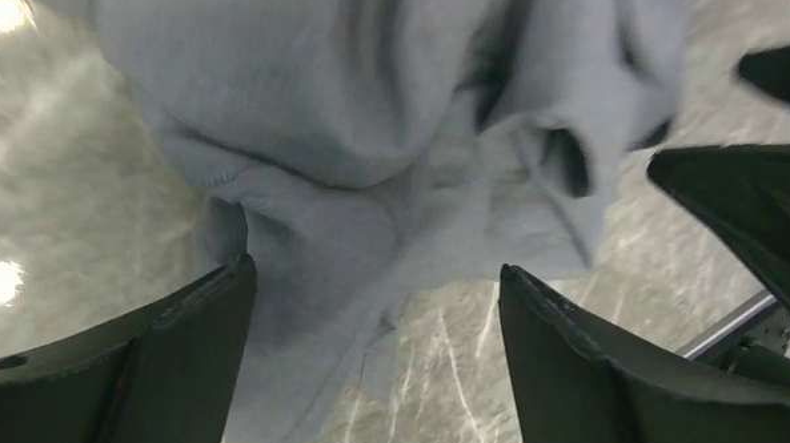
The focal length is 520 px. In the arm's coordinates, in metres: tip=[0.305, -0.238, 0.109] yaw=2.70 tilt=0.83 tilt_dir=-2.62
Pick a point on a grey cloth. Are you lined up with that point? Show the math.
Grey cloth: at (405, 81)
Going straight down, the gripper lands at: (338, 249)
Gap right in the picture ≈ 0.021 m
Gap up in the picture ≈ 0.054 m
Picture right, in the arm's axes = (cos(yaw), sin(yaw)) = (cos(2.70), sin(2.70)) = (-0.904, 0.427)
Picture up, in the arm's axes = (-sin(yaw), cos(yaw)) = (-0.427, -0.904)
Move = gap right × picture right + gap up × picture up = 0.021 × (-0.904, 0.427) + 0.054 × (-0.427, -0.904) = (-0.042, -0.040) m
New position = tip + move = (0.305, -0.238) + (-0.042, -0.040) = (0.263, -0.278) m
Length of the move = √((-0.042)² + (-0.040)²) = 0.058 m
Lined up (within 0.02 m)? 0.058 ≥ 0.02, so no
